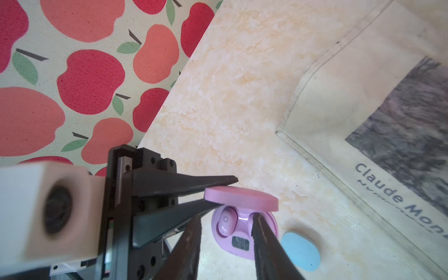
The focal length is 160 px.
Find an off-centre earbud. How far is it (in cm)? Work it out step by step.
Position in the image: (227, 221)
Endpoints: (219, 218), (235, 224)
Apparent size = sqrt((235 - 219)**2 + (224 - 218)**2) = 17 px
Actual size ~ 1.4 cm
Depth = focal length * actual size / apparent size = 160 * 1.4 / 17 = 13.2 cm
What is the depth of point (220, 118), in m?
0.423
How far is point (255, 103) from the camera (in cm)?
38.2
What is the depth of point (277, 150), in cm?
33.0
